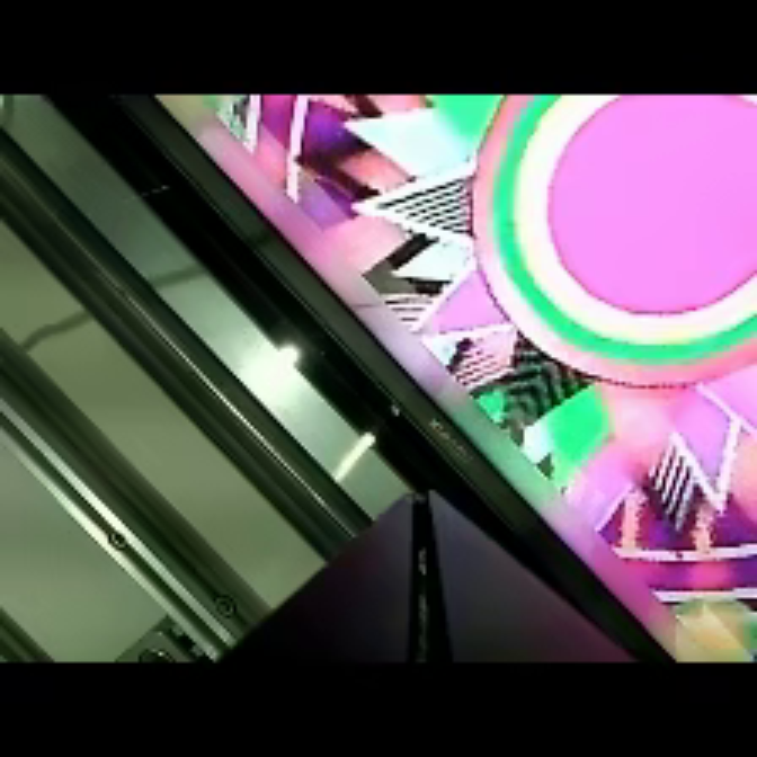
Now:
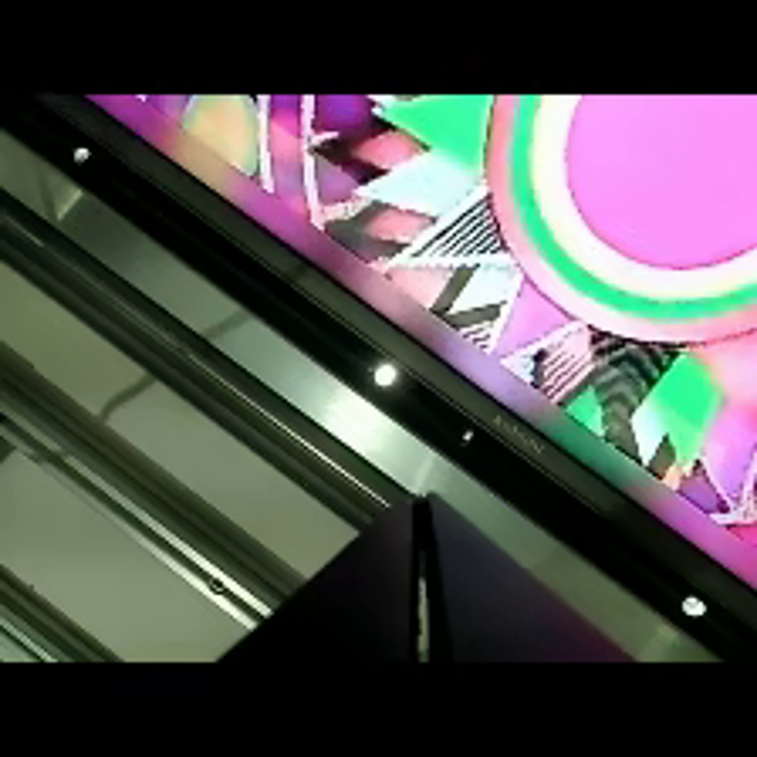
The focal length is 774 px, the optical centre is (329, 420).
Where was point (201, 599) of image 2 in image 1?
[99, 552]
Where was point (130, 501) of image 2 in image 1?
[39, 439]
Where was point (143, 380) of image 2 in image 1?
[78, 316]
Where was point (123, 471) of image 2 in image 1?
[38, 407]
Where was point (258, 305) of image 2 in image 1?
[211, 262]
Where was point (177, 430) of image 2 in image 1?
[103, 374]
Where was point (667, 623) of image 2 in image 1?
hidden
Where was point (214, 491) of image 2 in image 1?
[131, 443]
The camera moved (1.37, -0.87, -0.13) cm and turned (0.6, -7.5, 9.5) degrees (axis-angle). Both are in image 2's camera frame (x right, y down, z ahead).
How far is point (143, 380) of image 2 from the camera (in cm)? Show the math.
In image 1: (78, 316)
Lens distortion: small
With the camera's turn undone = (78, 316) rotated by (-0.6, 7.5, -9.5) degrees = (173, 361)
Shift in x = 173 − 143 = 30 px
Pixels from centre = 173 − 329 = -156 px
Depth = (focal length × move right − pixels from centre × move ahead) ÷ shift = (774 × 1.37 − (-156) × (-0.13)) ÷ 30 = (1060.38 − 20.28) ÷ 30 = 1040.1 ÷ 30 = 34.7 cm
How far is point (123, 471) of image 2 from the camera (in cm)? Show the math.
In image 1: (38, 407)
Lens distortion: small
With the camera's turn undone = (38, 407) rotated by (-0.6, 7.5, -9.5) degrees = (151, 454)
Shift in x = 151 − 123 = 28 px
Pixels from centre = 151 − 329 = -178 px
Depth = (focal length × move right − pixels from centre × move ahead) ÷ shift = (774 × 1.37 − (-178) × (-0.13)) ÷ 28 = (1060.38 − 23.14) ÷ 28 = 1037.24 ÷ 28 = 37.0 cm
